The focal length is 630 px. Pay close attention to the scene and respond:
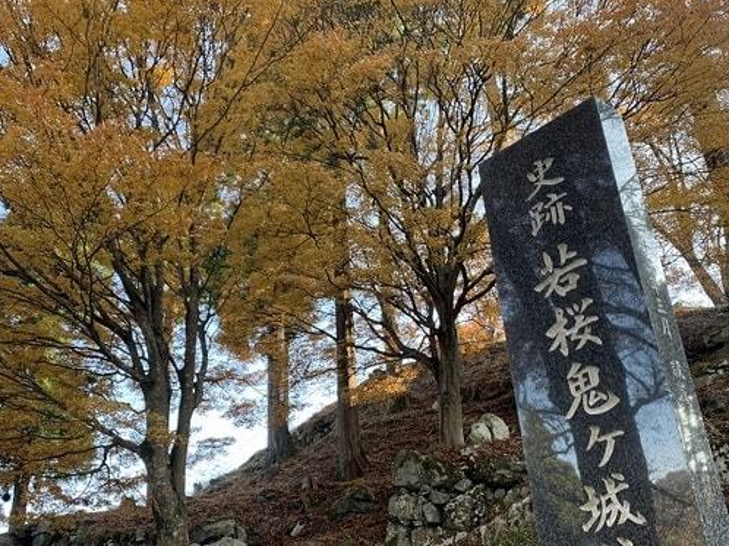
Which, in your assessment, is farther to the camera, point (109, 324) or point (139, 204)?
point (109, 324)

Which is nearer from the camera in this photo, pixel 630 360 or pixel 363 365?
pixel 630 360

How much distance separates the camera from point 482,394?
1374cm

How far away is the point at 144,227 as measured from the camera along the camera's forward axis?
6718 millimetres

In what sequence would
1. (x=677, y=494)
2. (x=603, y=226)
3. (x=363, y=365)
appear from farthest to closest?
1. (x=363, y=365)
2. (x=603, y=226)
3. (x=677, y=494)

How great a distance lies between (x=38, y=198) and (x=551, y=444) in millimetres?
5109

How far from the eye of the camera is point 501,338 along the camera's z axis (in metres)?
14.6

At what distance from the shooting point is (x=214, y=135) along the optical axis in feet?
27.8

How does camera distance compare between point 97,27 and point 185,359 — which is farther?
point 185,359

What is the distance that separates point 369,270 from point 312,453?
7758 mm

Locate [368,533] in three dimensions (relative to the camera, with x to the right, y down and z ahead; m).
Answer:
(0.05, 3.73, 8.94)

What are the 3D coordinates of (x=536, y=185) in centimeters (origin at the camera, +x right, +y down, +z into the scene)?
(105, -53, 389)

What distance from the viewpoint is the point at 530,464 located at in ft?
11.9

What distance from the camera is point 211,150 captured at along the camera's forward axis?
864 centimetres

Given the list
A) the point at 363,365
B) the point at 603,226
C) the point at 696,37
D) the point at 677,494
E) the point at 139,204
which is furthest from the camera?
the point at 363,365

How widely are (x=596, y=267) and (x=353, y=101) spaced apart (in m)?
6.28

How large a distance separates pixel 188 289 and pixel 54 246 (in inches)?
99.9

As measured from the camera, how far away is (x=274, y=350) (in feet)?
31.4

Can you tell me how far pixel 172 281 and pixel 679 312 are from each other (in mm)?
12390

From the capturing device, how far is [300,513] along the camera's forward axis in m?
10.7

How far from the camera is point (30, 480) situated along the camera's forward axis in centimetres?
920

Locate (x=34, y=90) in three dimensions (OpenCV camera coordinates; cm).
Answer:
(-313, -173, 602)

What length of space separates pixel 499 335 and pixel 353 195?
6.71 meters
